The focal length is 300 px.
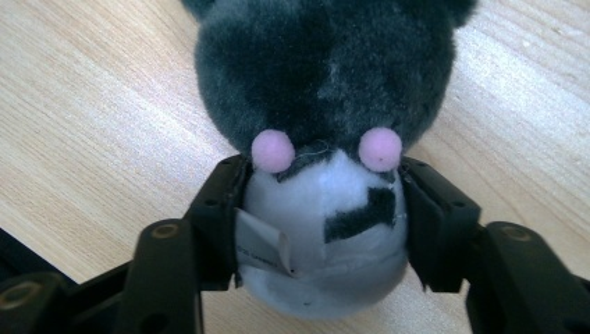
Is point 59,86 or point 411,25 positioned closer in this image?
point 411,25

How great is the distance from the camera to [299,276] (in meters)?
0.069

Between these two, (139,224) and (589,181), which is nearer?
(589,181)

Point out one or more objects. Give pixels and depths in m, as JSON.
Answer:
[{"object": "plush toy", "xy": [323, 159], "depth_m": 0.069}]

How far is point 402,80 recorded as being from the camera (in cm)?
6.7

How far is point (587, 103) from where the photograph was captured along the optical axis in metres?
0.105

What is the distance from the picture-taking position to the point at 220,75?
0.070 m

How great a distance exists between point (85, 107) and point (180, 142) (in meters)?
0.045

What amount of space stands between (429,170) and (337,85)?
39 millimetres

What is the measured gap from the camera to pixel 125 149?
129mm

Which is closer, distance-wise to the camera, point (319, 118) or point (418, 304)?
point (319, 118)

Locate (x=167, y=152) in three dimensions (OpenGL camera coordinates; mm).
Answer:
(-53, 6, -126)

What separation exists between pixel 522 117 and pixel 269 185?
9.7cm

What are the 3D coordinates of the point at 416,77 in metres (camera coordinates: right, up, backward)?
(0.027, 0.020, -0.067)

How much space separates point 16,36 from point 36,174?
59 mm

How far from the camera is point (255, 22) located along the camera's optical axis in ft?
0.215

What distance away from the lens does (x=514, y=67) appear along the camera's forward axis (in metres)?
0.106

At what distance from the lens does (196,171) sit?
12.6 cm
